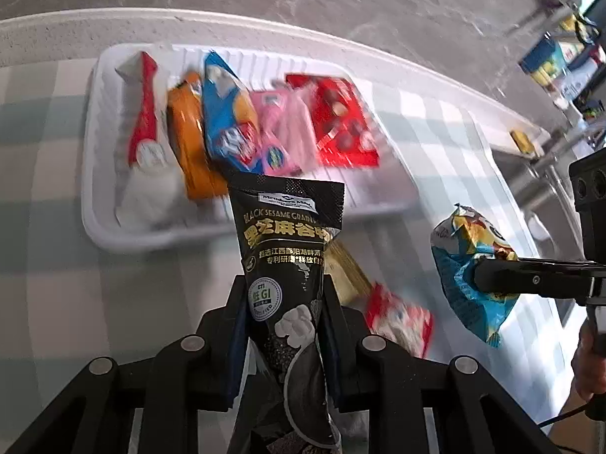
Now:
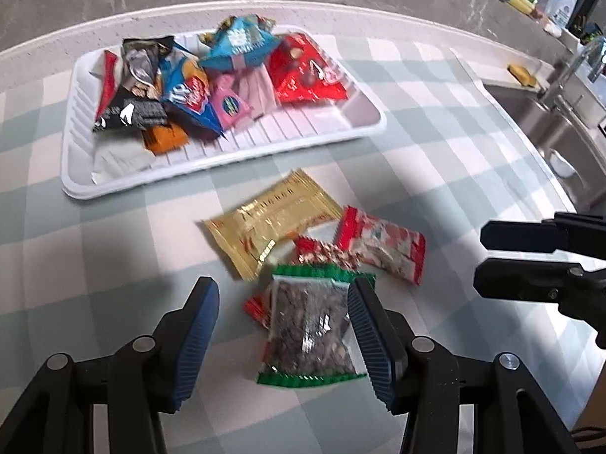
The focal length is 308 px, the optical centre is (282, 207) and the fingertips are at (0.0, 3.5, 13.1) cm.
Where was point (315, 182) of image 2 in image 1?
[349, 253]
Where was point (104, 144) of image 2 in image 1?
[135, 178]
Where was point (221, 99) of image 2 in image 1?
[266, 148]
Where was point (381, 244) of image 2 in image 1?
[402, 325]
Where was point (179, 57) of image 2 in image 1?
[229, 85]
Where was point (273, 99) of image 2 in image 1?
[314, 155]
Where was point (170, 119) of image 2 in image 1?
[214, 166]
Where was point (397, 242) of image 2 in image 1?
[414, 322]
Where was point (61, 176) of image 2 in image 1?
[80, 206]
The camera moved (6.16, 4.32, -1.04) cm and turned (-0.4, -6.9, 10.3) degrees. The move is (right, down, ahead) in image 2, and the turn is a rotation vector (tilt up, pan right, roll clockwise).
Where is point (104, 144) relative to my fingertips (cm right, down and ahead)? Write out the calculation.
Match in image 1: (135, 178)
Lens distortion: too large to triangulate
Estimated depth ~ 19.1 cm
Right of the camera ~ -12.8 cm
Down from the camera ~ -4.6 cm
From the fingertips = (right, down, depth) - fingertips = (-12.8, -4.6, 19.1) - (0.0, 3.5, 13.1) = (-12.8, -8.1, 6.0) cm
Would the fingertips close on that exact spot? no
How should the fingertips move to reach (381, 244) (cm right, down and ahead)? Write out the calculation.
Match in image 1: (402, 325)
Lens distortion: too large to triangulate
Estimated depth ~ 21.0 cm
Right of the camera ~ 7.0 cm
Down from the camera ~ 2.6 cm
From the fingertips = (right, down, depth) - fingertips = (7.0, 2.6, 21.0) - (0.0, 3.5, 13.1) = (7.0, -0.9, 7.9) cm
Would the fingertips close on that exact spot? no
